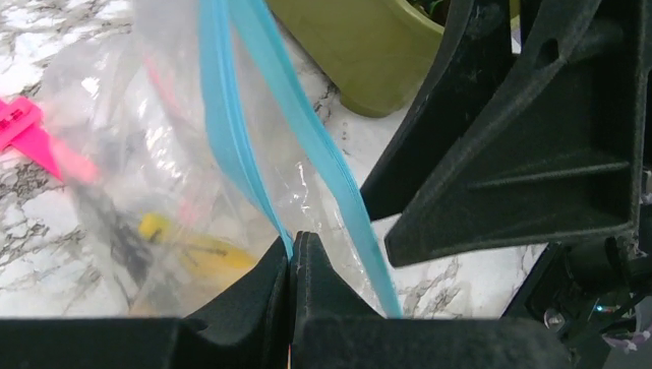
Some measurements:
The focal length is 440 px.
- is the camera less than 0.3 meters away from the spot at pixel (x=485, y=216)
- yes
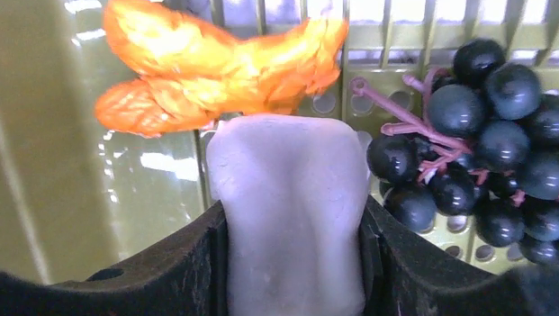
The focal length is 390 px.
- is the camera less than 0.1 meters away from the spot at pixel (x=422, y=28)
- no
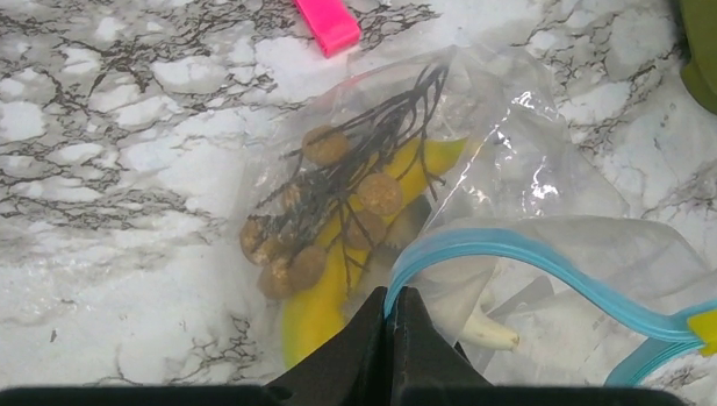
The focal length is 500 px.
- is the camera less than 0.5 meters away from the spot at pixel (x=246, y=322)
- yes
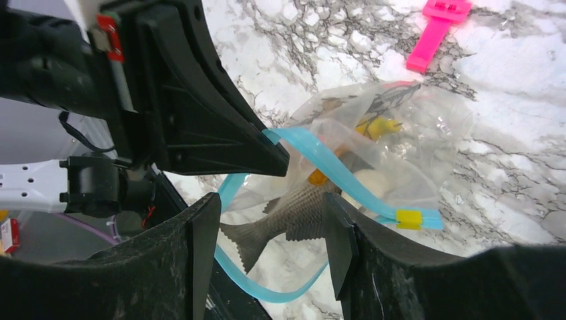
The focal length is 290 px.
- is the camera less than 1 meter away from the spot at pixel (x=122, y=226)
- yes
